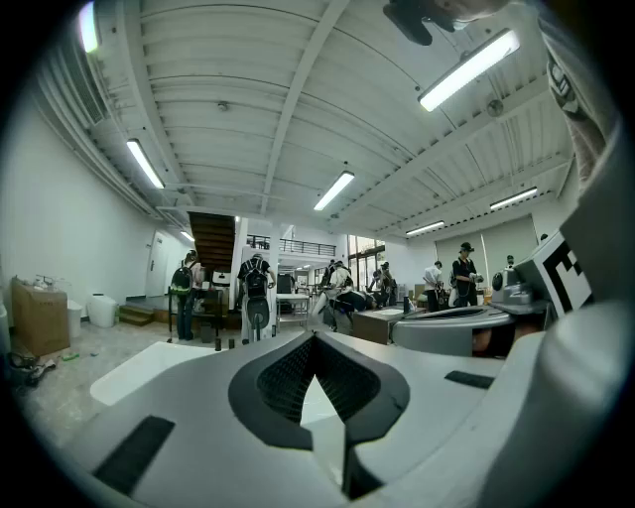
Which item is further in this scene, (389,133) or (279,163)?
(279,163)

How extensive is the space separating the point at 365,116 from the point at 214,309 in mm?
4051

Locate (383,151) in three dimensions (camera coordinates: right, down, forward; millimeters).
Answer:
(906, -1401, 1791)

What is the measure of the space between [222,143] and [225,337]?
10.351 feet

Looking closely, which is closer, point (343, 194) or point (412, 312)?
point (412, 312)

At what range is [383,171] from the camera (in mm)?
2191

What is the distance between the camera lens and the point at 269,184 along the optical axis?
2357 mm

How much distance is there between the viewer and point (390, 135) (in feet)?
4.987

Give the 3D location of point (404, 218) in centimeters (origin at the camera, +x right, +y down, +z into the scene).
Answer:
(242.3, -91.7, 389.0)

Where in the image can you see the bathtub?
(149,365)

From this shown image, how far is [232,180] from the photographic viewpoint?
2.404 metres

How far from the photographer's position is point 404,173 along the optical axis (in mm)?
2020

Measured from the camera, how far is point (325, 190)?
2.824 m

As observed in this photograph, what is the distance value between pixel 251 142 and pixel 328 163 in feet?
3.779

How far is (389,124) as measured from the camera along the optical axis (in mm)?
1371

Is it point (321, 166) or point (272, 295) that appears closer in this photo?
point (321, 166)

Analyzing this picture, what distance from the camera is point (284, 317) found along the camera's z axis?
10.602 ft

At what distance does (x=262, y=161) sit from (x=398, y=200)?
9.280 feet
